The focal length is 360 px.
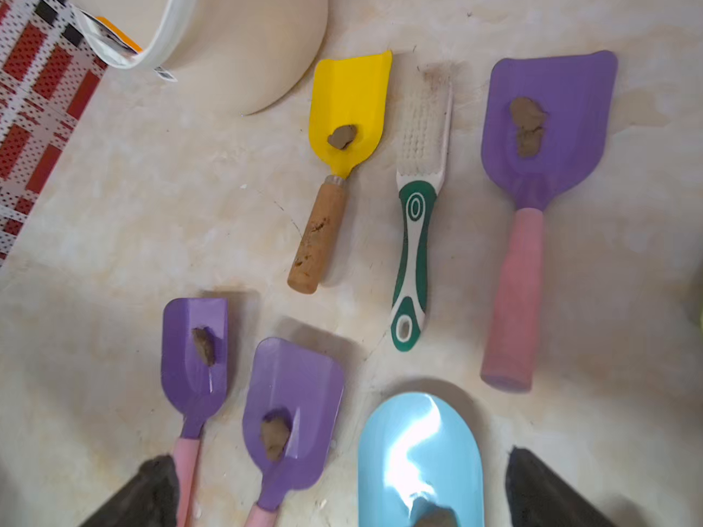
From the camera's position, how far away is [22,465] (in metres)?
0.34

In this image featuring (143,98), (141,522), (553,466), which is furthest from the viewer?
(143,98)

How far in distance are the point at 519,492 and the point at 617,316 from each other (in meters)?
0.16

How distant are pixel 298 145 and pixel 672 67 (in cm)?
26.6

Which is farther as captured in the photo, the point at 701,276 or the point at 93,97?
the point at 93,97

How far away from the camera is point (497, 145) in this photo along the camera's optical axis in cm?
25.4

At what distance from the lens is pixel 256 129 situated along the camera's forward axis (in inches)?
14.05

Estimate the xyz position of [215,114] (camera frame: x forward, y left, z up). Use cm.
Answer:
(38.6, 14.6, 14.8)

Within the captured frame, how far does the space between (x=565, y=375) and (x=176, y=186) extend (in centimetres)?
37.1

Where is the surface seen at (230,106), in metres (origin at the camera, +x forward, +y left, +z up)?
(0.341, 0.114, 0.137)

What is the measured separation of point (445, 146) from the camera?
0.27 metres

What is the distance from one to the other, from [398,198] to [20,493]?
441 mm

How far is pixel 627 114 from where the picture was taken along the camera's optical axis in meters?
0.24

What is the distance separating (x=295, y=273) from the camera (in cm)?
25.8

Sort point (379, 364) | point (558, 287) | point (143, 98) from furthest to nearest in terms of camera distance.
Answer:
point (143, 98)
point (379, 364)
point (558, 287)

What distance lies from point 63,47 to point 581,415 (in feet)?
2.27

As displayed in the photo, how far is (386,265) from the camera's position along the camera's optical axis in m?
0.27

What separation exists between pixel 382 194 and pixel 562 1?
0.605 ft

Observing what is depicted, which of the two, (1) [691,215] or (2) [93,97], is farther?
(2) [93,97]

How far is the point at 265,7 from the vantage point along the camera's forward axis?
0.27m

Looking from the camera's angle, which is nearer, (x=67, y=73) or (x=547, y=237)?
(x=547, y=237)

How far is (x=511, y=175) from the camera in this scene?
9.82 inches

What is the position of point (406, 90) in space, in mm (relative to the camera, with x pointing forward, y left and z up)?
(308, -44, 133)
